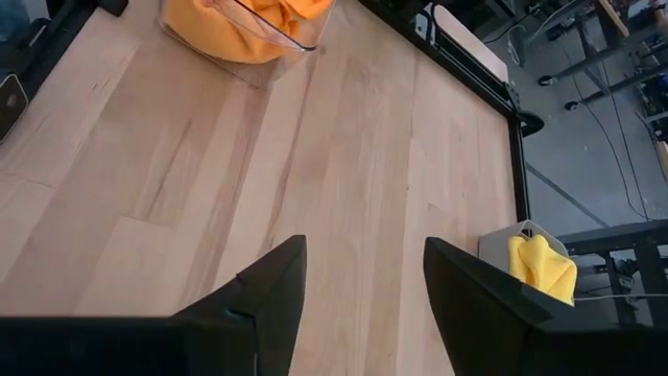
Camera view: the cloth at (x=225, y=41) left or right of the gripper? Left.
Forward distance along the gripper's pointing direction, fingertips to the cloth at (x=225, y=41)? 277mm.
Which vertical adjustment, up or down in the camera picture, aims the jaws straight at the cloth at (x=225, y=41)? Up.
